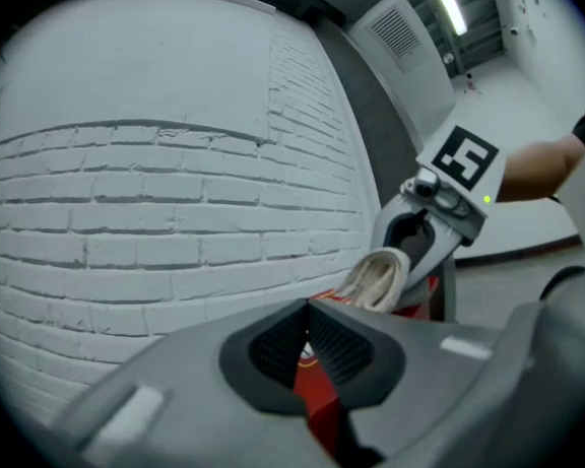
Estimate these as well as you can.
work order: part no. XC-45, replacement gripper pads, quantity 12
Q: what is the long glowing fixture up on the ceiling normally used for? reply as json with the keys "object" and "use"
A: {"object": "ceiling light", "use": "lighting up the room"}
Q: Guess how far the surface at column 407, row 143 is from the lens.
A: The surface at column 407, row 143 sits about 43cm away.
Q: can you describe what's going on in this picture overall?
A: a gripper with dark padded fingertips points into a room, next to a wall of painted bricks. on the right, someone's arm is by a second gripper with a black and white square marker on it, and there's a bunched pale, fabric-like item by its jaws. something red can be seen behind the fingertips.
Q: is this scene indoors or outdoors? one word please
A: indoors
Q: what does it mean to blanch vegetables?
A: boil them briefly, then chill in ice water
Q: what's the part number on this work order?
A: part no. XC-45
